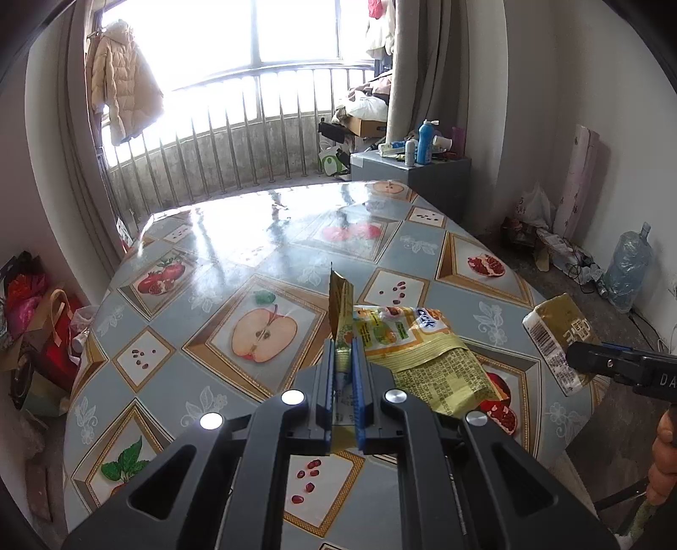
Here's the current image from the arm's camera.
The spot at pixel (513, 158) has a depth from the camera of one hundred three centimetres.
Relative to the camera, the spot at pixel (323, 333) sits at a depth of twenty-four centimetres.
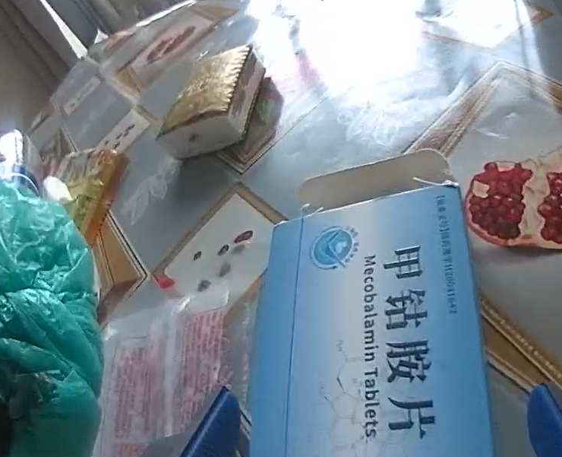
The spot at pixel (497, 161) has a depth from the camera of eighteen centimetres.
Relative to the camera, the spot at pixel (299, 170) sits at a depth of twenty-three centimetres.
